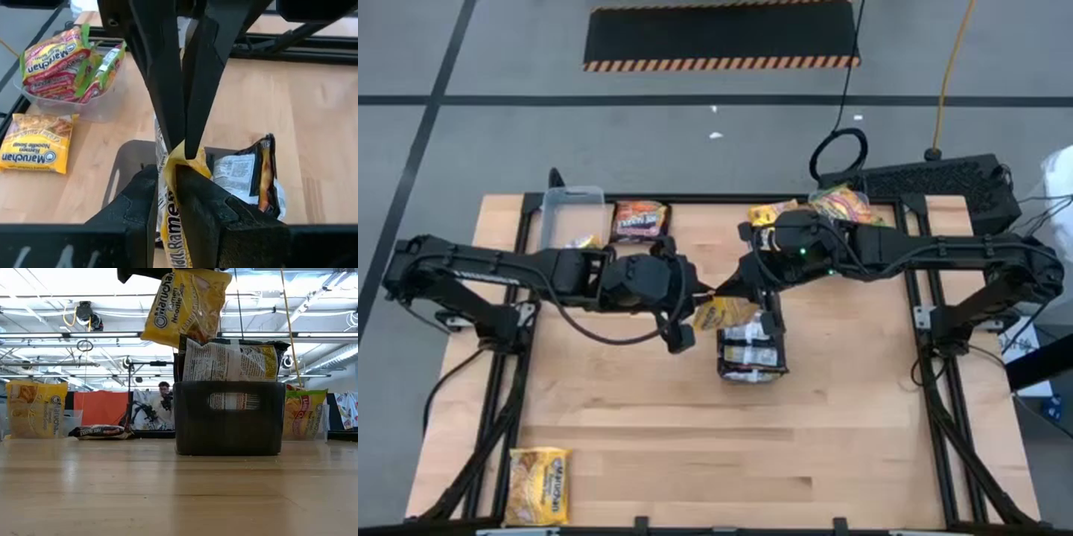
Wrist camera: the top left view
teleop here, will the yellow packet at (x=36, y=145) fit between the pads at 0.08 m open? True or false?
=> false
